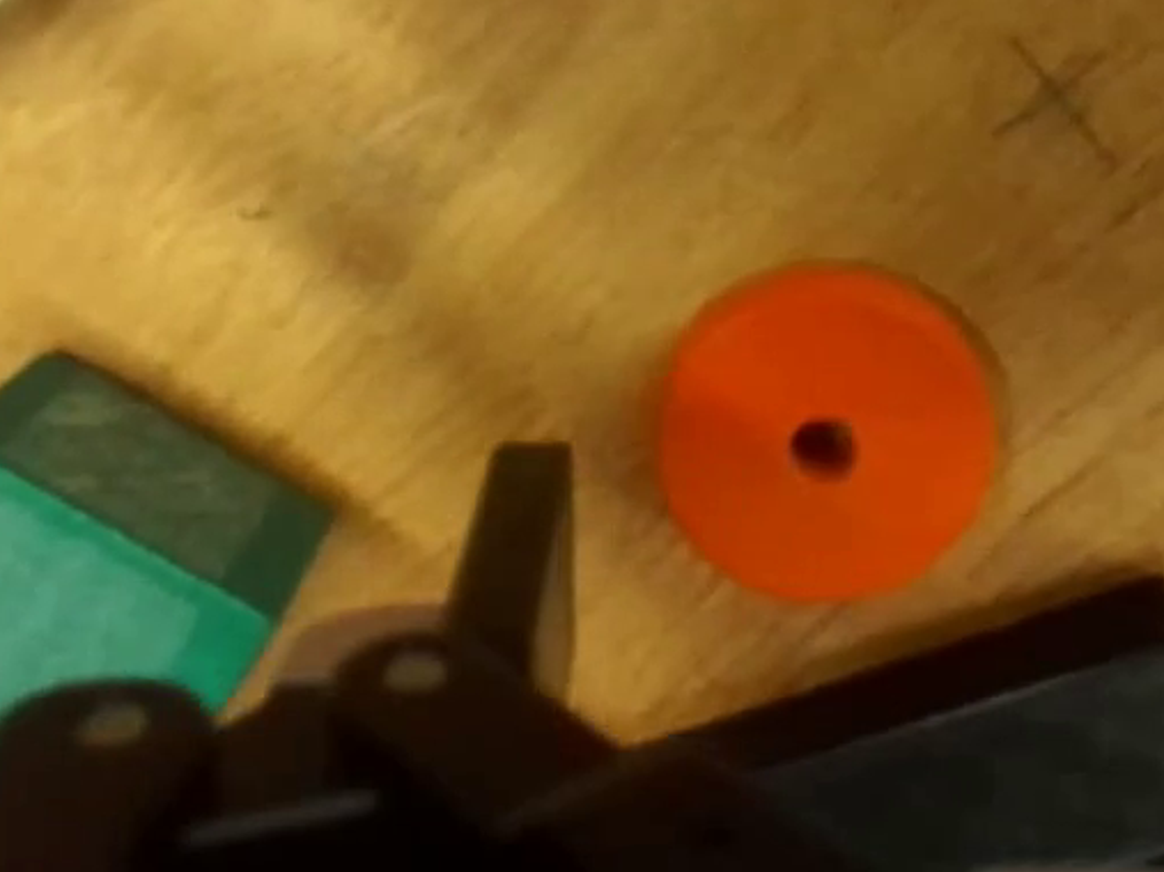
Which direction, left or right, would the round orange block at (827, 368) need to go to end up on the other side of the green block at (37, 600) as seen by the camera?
left

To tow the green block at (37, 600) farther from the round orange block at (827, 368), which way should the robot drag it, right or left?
left

